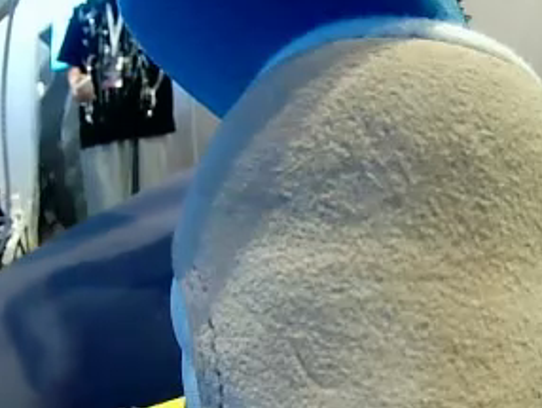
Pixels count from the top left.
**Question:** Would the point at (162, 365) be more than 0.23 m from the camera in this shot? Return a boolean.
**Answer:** false

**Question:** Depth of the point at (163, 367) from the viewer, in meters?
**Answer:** 0.176 m.

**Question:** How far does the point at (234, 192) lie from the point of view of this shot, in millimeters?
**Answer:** Approximately 63 mm.

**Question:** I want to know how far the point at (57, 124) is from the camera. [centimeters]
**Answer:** 248.7 cm.

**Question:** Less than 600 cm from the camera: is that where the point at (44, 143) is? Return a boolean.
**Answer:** true

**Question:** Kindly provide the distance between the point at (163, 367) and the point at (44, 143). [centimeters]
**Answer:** It comes to 294.0 cm.

